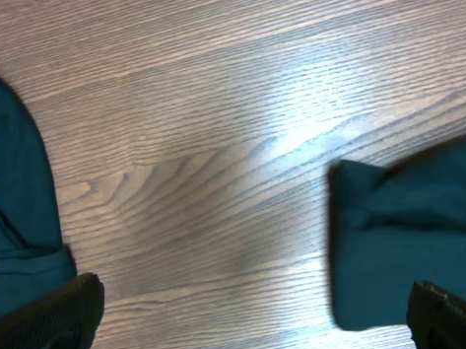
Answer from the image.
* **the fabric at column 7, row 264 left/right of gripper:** left
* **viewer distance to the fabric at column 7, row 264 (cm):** 29.6
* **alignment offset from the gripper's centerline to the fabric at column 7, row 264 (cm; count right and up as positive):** -23.3, -13.1
